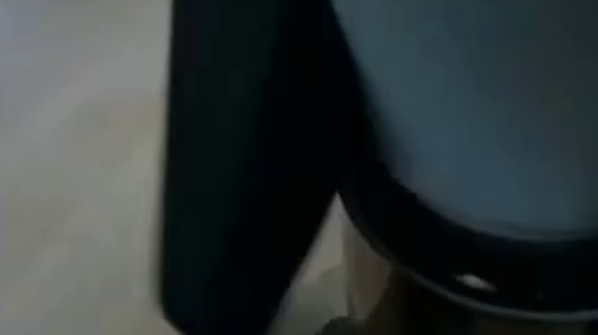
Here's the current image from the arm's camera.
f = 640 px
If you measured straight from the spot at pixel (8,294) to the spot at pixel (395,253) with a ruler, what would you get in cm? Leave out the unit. 13.0
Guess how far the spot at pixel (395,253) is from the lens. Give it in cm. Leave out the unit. 6.4
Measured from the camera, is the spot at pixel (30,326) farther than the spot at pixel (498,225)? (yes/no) yes
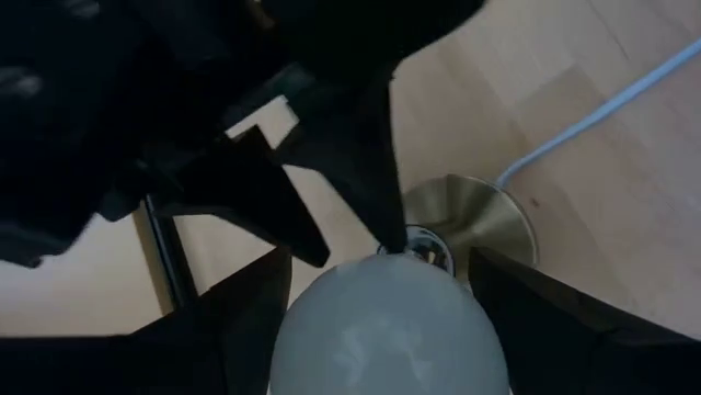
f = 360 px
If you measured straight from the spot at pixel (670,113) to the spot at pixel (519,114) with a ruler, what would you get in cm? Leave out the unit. 7.4
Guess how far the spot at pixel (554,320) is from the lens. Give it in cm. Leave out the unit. 7.0
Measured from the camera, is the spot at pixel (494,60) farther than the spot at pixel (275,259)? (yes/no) yes
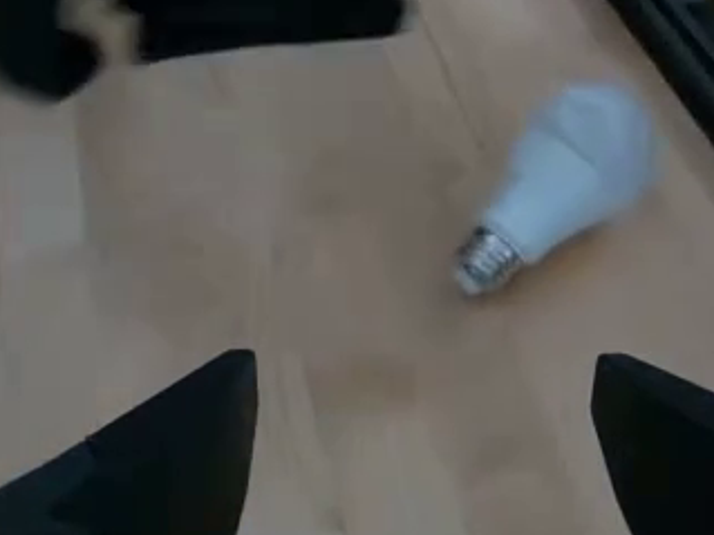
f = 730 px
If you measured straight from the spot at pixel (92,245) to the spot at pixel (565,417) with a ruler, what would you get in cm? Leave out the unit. 22.8
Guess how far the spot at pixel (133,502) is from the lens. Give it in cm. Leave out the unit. 6.5
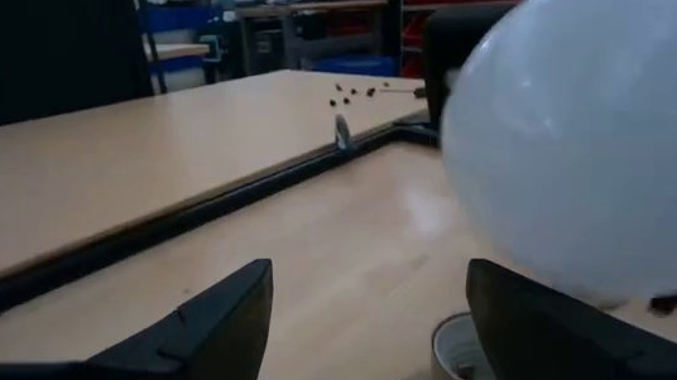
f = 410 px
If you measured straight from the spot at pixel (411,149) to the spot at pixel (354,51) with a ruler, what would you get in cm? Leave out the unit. 296.7
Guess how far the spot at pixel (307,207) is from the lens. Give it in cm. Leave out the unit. 46.5
